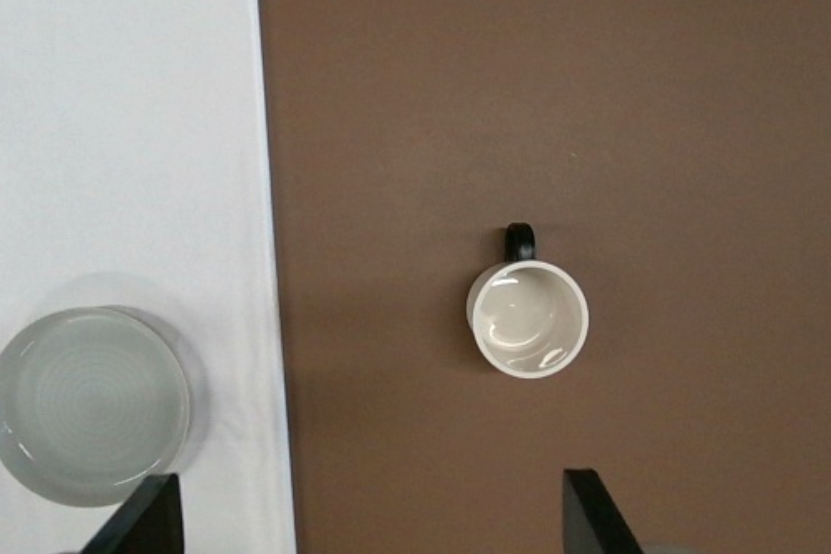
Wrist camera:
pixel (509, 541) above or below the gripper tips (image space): Below.
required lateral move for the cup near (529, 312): Right.
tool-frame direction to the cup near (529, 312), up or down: Down.
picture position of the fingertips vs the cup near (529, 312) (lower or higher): Lower.
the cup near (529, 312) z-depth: 59.7 centimetres.
